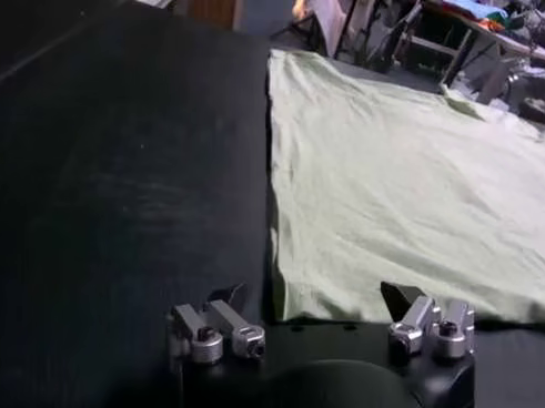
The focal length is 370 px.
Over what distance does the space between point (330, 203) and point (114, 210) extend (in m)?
0.169

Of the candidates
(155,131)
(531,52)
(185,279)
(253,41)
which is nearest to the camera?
(185,279)

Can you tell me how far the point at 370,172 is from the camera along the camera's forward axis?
374 mm

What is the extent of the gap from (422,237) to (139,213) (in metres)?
0.230

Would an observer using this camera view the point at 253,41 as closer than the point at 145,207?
No

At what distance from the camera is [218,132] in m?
0.362

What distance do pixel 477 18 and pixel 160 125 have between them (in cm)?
184.1

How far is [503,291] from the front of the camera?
0.914 ft

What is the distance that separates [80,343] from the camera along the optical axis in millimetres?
184

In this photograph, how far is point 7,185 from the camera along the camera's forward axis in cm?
24.7

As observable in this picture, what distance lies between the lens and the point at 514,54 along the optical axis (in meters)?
1.491

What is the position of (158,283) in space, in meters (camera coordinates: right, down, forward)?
(-0.066, 0.046, 0.219)

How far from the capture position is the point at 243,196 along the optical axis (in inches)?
11.76

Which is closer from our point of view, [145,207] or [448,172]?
[145,207]

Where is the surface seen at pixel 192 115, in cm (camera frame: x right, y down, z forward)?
(-7.9, -8.8, 37.3)

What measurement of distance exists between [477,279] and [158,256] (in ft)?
0.799

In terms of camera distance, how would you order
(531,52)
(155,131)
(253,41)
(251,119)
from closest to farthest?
(155,131)
(251,119)
(253,41)
(531,52)

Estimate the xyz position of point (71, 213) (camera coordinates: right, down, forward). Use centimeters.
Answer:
(-12.8, 0.6, 24.2)

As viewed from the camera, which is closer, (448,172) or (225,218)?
(225,218)

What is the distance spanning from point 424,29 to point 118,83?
4.101 m

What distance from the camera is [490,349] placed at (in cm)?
24.3

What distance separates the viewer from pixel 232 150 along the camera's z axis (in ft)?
1.131

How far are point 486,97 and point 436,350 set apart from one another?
1.931 m
